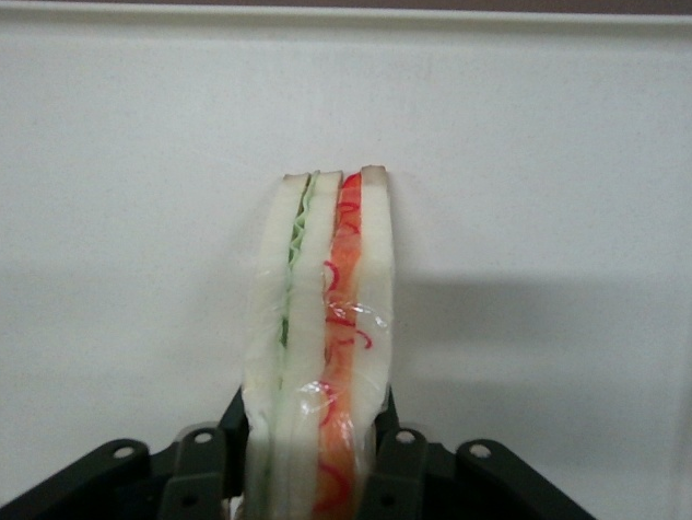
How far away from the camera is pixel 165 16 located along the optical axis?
0.19 metres

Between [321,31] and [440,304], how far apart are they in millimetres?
135

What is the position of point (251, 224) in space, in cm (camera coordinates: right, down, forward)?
(-4.4, -1.6, 20.0)

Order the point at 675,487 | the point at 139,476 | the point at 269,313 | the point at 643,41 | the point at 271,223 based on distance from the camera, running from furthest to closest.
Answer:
the point at 675,487 > the point at 643,41 > the point at 271,223 > the point at 269,313 > the point at 139,476

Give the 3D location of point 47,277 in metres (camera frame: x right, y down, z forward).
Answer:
(-0.146, 0.009, 0.208)

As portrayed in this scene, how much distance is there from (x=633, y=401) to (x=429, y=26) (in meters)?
0.20

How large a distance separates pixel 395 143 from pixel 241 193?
0.07 m

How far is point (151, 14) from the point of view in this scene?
0.19 meters

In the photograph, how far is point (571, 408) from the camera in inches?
7.98

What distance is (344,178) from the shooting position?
0.19 m

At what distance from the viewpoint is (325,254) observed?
0.481ft

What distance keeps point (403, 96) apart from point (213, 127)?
0.09m

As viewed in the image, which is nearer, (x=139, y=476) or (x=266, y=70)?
(x=139, y=476)

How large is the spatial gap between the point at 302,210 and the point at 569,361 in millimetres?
145

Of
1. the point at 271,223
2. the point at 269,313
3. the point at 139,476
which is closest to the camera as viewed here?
the point at 139,476

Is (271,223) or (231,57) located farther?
(231,57)

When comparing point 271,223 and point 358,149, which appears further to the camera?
point 358,149

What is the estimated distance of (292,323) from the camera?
13.6cm

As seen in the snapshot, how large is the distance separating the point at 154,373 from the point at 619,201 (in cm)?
23.6

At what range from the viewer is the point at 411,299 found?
20.1cm

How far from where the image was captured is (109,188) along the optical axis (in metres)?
0.20

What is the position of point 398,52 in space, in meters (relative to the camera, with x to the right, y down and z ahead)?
(0.023, -0.092, 0.189)

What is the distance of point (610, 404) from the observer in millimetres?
201
